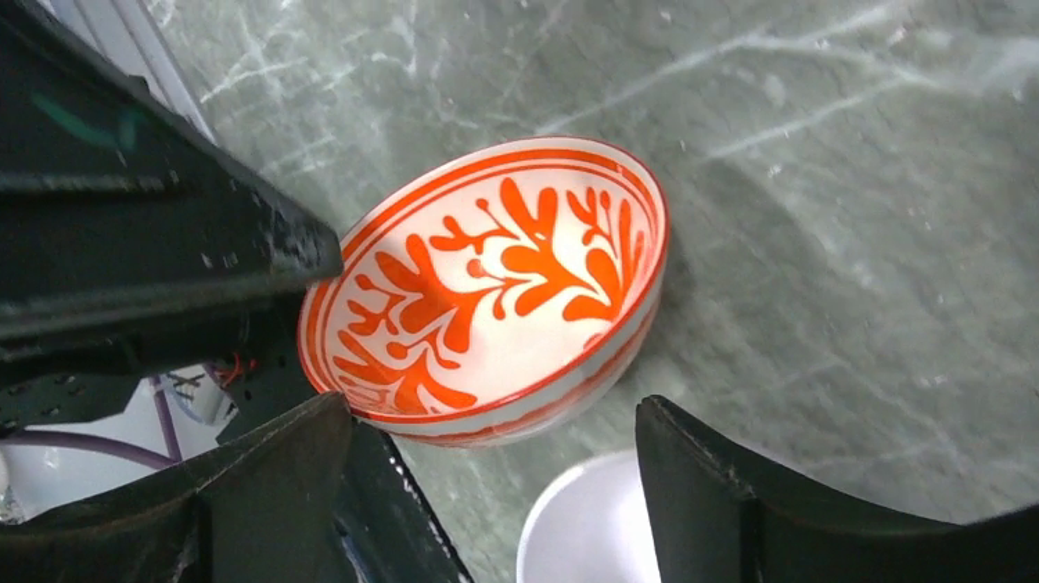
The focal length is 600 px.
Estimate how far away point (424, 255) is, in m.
0.204
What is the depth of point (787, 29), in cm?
17.2
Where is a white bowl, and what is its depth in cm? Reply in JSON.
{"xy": [599, 567], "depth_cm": 21.5}
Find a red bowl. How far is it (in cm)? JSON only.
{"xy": [486, 291], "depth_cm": 20.4}
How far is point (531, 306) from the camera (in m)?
0.198
